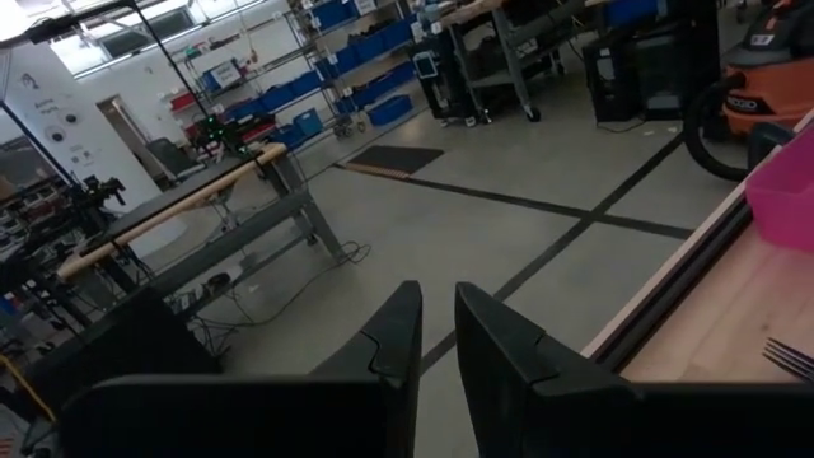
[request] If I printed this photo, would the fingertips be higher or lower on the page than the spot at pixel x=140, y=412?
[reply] Higher
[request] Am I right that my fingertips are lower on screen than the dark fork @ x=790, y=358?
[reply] No
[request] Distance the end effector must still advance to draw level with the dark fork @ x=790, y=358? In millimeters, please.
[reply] 169 millimetres
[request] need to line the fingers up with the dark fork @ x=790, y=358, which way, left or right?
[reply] Right
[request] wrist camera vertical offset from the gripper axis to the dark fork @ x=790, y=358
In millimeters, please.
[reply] Down by 144 millimetres
